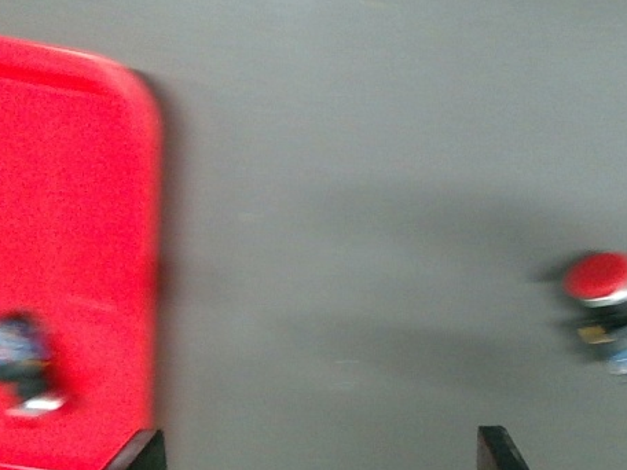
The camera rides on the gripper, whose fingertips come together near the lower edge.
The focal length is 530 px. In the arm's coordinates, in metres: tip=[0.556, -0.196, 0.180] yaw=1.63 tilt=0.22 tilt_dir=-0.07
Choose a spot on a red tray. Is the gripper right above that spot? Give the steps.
Red tray: at (37, 172)
Going straight down, the gripper lands at: (349, 269)
Offset right in the image ~ -0.189 m
Offset up in the image ~ 0.066 m
Image right, in the arm's axes = (cos(yaw), sin(yaw)) = (cos(1.63), sin(1.63)) = (-0.059, 0.998)
Image up, in the arm's axes = (-sin(yaw), cos(yaw)) = (-0.998, -0.059)
Move = offset right * image right + offset up * image up = -0.189 * (-0.059, 0.998) + 0.066 * (-0.998, -0.059) = (-0.055, -0.193) m
Target = tip + move = (0.556, -0.196) + (-0.055, -0.193) = (0.501, -0.389) m
Length of the move = sqrt((-0.055)**2 + (-0.193)**2) = 0.201 m
Lined up (within 0.02 m)? 0.201 >= 0.02, so no
